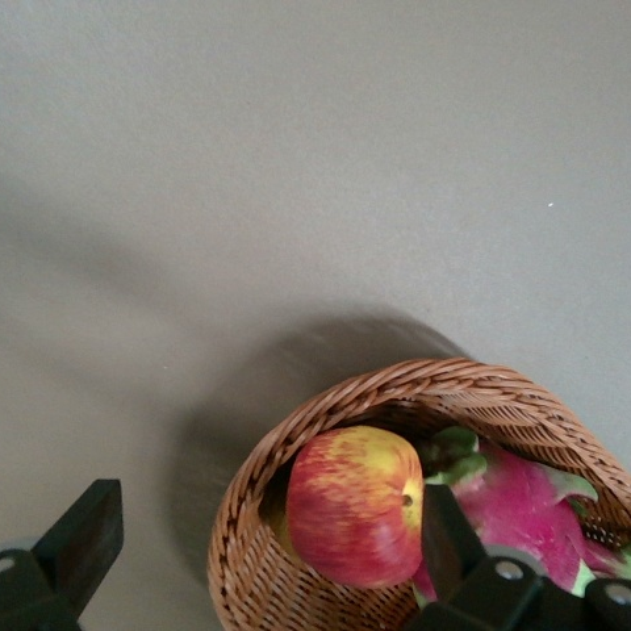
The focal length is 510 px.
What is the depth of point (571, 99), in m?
0.305
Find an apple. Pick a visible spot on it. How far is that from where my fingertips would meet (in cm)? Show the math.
Where the fingertips would meet: pixel (273, 513), depth ≈ 16.4 cm
Apple: pixel (355, 493), depth ≈ 22.0 cm
Ahead = object depth − fingertip depth = 22.0 − 16.4 = 5.6 cm
Right of the fingertips ≈ 3.2 cm
Down from the fingertips ≈ 1.2 cm
Total distance = √(ahead² + right² + down²) = √(5.6² + 3.2² + 1.2²) = 6.6 cm
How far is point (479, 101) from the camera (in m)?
0.295
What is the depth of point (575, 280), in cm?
34.2
